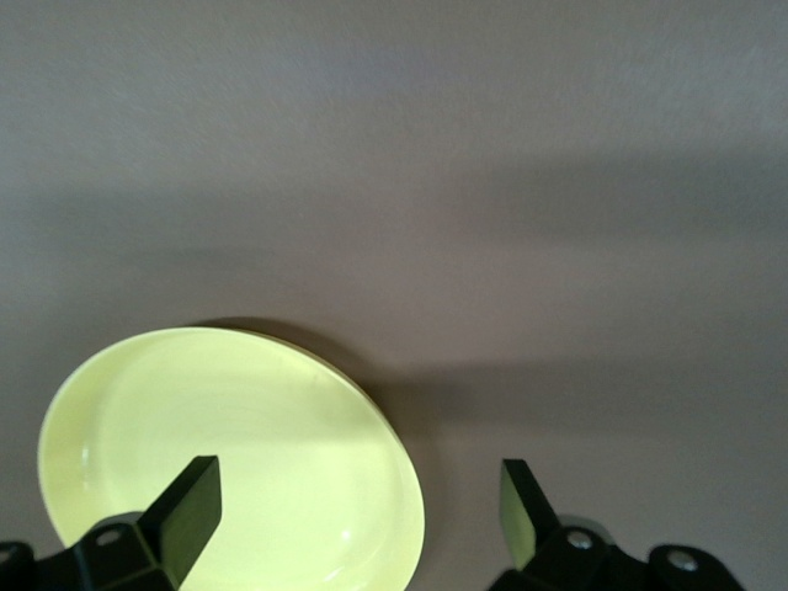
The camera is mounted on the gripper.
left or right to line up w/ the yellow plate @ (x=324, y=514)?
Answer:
Going by the photo, left.
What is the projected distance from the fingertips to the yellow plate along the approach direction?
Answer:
Around 6.5 centimeters to go.
